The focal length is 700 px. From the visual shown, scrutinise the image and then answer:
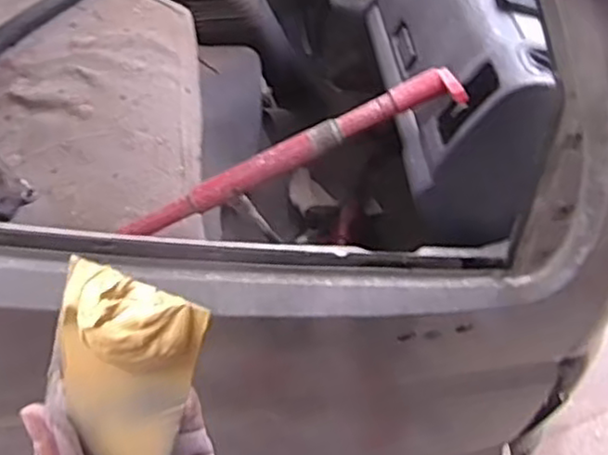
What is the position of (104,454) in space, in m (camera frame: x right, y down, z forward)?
(-0.105, 0.120, 0.375)

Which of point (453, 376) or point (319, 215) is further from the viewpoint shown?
point (453, 376)

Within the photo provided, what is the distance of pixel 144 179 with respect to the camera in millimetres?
1080

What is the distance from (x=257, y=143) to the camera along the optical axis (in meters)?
1.45

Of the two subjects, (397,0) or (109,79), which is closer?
(397,0)

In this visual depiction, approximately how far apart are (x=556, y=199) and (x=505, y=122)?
0.968ft

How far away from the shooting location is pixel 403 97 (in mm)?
900

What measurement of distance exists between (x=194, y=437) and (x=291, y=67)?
139.5cm

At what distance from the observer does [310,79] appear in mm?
1733

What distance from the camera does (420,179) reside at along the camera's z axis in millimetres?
928

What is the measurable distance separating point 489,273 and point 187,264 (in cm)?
39.0

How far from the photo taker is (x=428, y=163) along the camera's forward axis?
2.999ft

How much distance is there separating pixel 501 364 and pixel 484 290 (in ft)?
2.88

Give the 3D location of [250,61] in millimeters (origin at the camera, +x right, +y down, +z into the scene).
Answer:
(-112, -346, 1441)

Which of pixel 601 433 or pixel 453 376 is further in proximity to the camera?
pixel 601 433

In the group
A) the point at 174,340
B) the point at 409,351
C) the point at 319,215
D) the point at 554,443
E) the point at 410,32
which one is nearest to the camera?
the point at 174,340

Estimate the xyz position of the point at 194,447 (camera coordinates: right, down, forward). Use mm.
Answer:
(-64, 128, 413)

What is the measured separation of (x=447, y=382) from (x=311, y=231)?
564 millimetres

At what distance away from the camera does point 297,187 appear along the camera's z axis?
1542mm

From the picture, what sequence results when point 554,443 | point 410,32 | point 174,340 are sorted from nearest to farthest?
1. point 174,340
2. point 410,32
3. point 554,443

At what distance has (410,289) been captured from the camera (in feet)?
2.90

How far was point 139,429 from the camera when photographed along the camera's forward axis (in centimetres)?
36.2

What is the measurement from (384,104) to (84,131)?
0.53m
